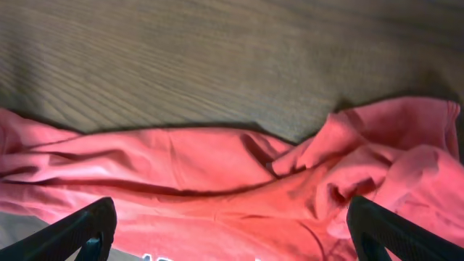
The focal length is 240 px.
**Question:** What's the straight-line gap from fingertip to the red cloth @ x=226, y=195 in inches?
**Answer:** Approximately 5.8 in.

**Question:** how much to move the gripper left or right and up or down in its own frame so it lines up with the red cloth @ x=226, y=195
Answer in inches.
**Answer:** Left by 0.2 in, then down by 3.5 in.

